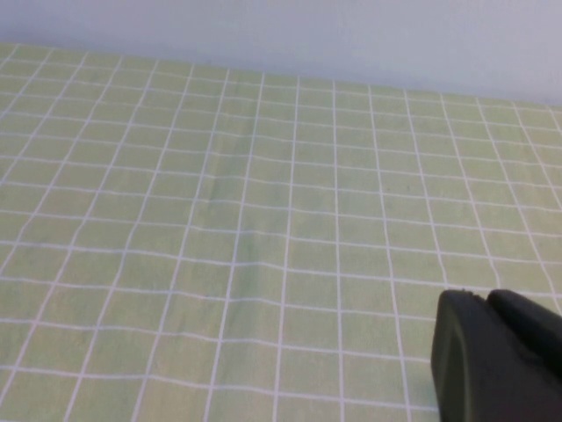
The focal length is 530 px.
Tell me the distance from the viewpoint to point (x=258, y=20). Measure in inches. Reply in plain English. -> Maybe 28.0 inches.
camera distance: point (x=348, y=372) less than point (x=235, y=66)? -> Yes
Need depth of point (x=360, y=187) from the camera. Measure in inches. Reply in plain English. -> Roughly 22.8 inches from the viewpoint.
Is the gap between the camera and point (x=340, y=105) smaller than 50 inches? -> Yes
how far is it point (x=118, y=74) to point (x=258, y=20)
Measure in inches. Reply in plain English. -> About 7.9 inches, straight-line.
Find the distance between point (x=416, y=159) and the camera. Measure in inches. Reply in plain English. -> 24.6 inches from the camera.
